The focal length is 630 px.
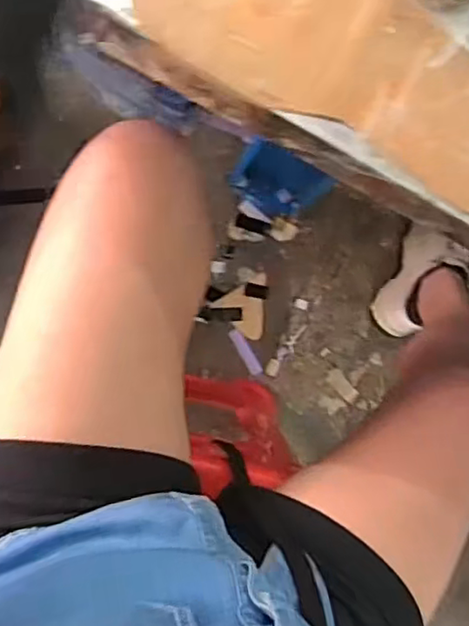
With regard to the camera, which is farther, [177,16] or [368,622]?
[368,622]

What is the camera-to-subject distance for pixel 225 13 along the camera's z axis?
34.7 centimetres

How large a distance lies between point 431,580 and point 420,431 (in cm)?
12.6

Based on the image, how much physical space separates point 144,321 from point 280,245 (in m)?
0.64

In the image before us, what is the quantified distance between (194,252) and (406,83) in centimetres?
20.4

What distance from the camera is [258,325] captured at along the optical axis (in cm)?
107.1

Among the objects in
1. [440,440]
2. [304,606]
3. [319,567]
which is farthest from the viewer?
[440,440]

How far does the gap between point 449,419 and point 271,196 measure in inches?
22.23

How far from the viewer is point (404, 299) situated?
105.9cm

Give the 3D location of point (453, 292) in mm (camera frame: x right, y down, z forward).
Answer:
(329, -32, 973)

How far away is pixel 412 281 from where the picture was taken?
1.06m

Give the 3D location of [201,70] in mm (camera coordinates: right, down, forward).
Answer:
(-19, -134, 351)

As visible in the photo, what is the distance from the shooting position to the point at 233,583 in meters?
0.33

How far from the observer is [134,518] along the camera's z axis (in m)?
0.41

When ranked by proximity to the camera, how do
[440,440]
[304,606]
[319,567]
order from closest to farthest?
[304,606], [319,567], [440,440]

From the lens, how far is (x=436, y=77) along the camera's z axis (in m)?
0.37

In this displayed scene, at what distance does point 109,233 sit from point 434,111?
0.755 ft

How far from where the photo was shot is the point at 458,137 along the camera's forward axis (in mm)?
368

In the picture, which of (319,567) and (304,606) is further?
(319,567)

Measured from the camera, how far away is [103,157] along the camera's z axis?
0.47 metres

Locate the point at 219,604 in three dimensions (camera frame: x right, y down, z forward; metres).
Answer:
(-0.008, 0.145, 0.311)

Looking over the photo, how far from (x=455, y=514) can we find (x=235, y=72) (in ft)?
1.38
